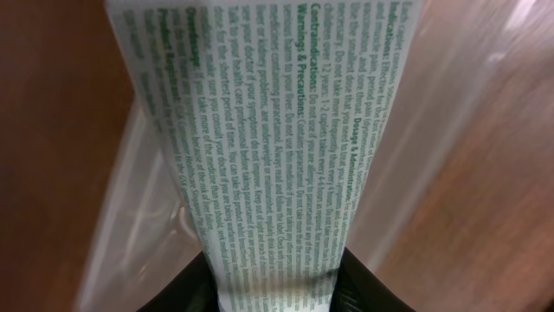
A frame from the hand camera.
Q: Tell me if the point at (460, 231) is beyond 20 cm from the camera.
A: yes
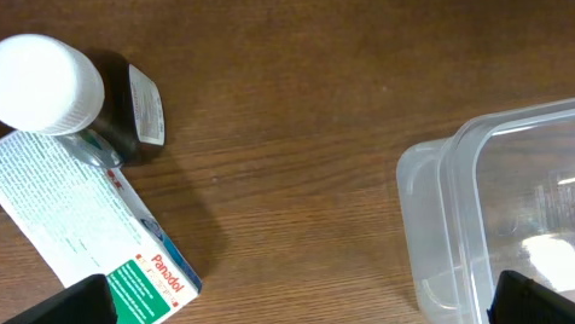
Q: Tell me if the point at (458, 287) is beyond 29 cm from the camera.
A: no
